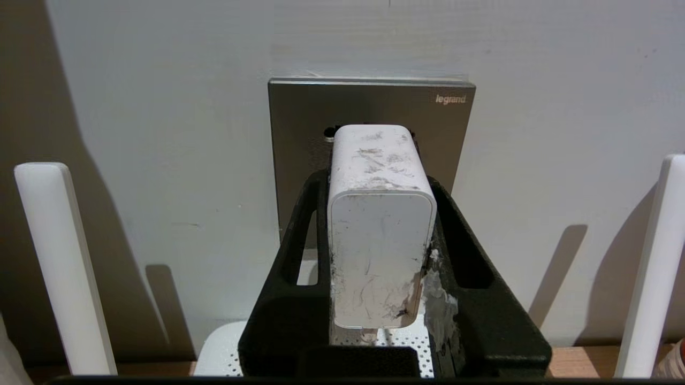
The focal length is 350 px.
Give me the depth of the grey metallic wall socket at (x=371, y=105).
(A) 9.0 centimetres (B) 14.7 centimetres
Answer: B
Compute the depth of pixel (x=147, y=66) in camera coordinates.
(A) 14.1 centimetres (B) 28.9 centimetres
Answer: A
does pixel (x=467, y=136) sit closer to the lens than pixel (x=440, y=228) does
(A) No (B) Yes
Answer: A
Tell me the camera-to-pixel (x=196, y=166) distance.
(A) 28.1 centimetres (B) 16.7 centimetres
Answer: B
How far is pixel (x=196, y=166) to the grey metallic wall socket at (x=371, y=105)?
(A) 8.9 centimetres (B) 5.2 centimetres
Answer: A
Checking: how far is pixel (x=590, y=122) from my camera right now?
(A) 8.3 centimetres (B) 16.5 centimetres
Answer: B
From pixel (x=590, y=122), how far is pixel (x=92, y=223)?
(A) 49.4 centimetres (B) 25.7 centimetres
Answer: B
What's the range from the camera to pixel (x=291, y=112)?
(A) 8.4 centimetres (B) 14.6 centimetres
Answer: B
